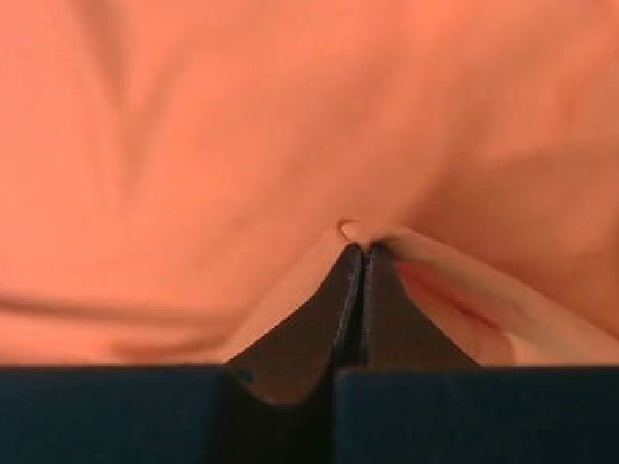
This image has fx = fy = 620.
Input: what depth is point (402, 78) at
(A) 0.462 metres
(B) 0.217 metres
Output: (B)
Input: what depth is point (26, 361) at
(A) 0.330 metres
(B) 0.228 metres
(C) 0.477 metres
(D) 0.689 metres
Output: (A)
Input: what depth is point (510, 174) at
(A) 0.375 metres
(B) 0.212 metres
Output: (B)
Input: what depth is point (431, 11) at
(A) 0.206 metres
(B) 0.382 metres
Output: (A)
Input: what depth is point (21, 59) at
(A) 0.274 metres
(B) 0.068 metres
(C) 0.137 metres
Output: (A)
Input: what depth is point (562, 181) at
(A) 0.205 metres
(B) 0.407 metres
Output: (A)
